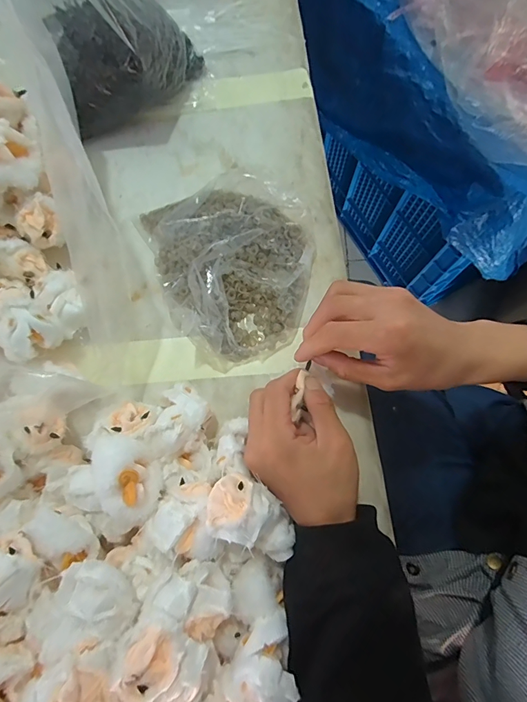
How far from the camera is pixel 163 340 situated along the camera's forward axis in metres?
0.389

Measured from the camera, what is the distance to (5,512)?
31.6 cm

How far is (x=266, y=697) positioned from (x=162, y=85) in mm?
540

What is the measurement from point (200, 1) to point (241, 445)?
51.4 centimetres

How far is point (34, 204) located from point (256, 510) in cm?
34.1

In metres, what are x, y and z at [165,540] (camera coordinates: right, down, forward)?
(-0.072, 0.139, 0.288)

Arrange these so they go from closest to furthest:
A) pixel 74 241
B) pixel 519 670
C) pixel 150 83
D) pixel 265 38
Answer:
pixel 519 670 → pixel 74 241 → pixel 150 83 → pixel 265 38

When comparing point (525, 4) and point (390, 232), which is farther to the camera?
point (390, 232)

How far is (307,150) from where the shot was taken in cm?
43.7

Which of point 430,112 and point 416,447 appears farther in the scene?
point 430,112

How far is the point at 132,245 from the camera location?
1.367 feet

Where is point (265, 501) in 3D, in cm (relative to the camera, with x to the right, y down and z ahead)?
(0.2, 11.1, 28.9)

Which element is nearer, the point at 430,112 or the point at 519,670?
the point at 519,670

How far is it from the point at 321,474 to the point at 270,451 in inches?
1.62

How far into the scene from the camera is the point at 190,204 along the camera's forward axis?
400 mm

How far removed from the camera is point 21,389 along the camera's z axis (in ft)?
1.130

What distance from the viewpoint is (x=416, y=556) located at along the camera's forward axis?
440 mm

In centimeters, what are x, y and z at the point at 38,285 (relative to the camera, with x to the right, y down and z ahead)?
(-20.8, -6.0, 36.3)

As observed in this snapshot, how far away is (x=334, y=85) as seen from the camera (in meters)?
0.888

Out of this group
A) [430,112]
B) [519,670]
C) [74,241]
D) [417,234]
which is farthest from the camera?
[417,234]

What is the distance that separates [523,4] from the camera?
1.802 ft

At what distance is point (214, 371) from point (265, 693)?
239 millimetres

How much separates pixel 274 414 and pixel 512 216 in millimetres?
622
